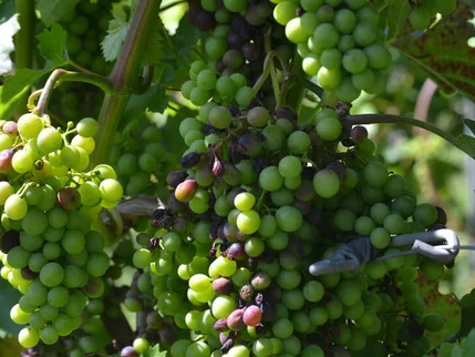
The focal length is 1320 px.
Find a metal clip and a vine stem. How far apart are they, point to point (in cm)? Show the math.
Metal clip: at (365, 251), depth ≈ 66.2 cm
Vine stem: at (410, 122), depth ≈ 71.8 cm
Gap across the image ≈ 7.3 cm
Depth gap = 71.8 − 66.2 = 5.6 cm
Distance = √(gap across the image² + depth gap²) = √(7.3² + 5.6²) = 9.2 cm
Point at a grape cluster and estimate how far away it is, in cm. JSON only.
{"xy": [274, 243], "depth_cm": 65.5}
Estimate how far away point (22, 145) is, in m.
0.684
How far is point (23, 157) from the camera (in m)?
0.664
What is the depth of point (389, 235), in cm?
65.8
